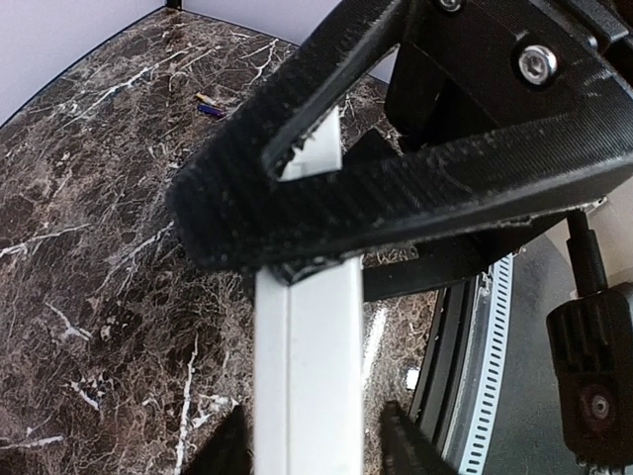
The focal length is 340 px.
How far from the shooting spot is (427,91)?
89mm

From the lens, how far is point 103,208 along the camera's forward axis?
35.8 cm

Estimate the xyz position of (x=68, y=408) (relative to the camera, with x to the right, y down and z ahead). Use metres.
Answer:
(-0.237, 0.168, 0.249)

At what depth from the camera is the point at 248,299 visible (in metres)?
0.350

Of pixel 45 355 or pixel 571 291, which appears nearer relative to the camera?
pixel 45 355

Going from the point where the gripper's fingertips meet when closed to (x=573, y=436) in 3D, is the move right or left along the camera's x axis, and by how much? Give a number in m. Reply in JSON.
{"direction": "right", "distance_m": 0.086}

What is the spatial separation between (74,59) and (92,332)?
1.739 feet

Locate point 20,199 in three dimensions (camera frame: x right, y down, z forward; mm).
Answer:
(-377, -52, 331)

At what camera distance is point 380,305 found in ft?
1.263

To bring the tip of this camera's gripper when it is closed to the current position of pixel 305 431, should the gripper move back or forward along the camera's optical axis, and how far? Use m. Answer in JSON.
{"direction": "back", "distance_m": 0.037}

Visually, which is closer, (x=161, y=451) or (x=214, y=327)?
(x=161, y=451)

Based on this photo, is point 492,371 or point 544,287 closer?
point 492,371

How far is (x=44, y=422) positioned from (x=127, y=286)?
0.580ft

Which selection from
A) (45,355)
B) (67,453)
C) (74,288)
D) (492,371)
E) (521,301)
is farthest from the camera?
(521,301)

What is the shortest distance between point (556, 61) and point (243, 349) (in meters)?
0.336

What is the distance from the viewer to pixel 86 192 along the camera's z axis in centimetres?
36.1

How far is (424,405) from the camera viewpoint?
338mm

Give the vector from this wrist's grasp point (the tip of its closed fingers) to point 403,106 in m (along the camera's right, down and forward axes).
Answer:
(0.029, -0.097, 0.010)

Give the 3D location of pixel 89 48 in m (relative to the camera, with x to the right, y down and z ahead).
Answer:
(-0.436, -0.378, 0.505)

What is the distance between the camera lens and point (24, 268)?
297 millimetres

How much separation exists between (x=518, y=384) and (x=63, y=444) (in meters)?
0.545

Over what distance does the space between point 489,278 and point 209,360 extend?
1.267 ft

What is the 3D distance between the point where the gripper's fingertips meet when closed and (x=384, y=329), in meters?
0.296

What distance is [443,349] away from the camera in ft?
1.232

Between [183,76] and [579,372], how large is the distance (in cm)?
60.0

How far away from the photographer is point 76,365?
272mm

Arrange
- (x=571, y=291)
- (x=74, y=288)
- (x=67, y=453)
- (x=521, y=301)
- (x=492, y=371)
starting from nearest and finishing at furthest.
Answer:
(x=67, y=453)
(x=74, y=288)
(x=492, y=371)
(x=521, y=301)
(x=571, y=291)
